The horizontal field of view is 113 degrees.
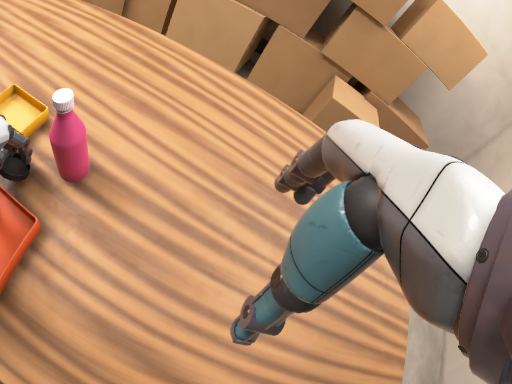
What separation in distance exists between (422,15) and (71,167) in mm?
1975

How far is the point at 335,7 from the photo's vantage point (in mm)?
1890

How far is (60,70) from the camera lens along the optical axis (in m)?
0.453

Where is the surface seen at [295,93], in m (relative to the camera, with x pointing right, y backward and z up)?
(0.319, -1.982, 0.796)

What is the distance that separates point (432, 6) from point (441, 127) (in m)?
1.640

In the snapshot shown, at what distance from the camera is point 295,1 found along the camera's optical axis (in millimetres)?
1436

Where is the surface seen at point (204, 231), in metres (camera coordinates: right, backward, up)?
(-0.090, -0.444, -0.069)

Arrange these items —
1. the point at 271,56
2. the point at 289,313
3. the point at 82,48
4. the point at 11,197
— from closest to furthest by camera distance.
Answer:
the point at 289,313
the point at 11,197
the point at 82,48
the point at 271,56

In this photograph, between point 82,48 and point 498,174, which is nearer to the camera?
point 82,48

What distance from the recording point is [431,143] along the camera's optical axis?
254.0cm

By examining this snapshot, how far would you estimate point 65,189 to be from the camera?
1.170 ft

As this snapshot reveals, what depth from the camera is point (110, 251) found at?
0.352 m

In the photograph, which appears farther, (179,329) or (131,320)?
(179,329)

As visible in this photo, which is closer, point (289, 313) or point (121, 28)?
point (289, 313)

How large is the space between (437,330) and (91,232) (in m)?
2.581

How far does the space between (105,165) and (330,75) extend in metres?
1.797

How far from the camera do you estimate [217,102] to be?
0.627 meters

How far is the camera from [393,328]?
0.523 metres

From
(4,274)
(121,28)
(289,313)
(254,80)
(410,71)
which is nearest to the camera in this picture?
(289,313)

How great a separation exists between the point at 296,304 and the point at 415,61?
1959 millimetres

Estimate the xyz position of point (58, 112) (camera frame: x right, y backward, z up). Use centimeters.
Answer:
(-25.3, -25.5, 10.2)

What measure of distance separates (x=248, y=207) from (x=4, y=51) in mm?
790

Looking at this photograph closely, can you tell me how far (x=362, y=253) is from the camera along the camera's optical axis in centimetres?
9.2
